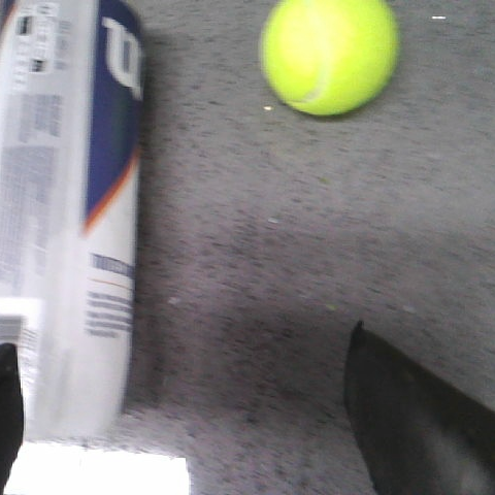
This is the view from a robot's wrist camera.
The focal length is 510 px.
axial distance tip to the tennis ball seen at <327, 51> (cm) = 16.4
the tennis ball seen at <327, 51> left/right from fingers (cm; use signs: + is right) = +6.9
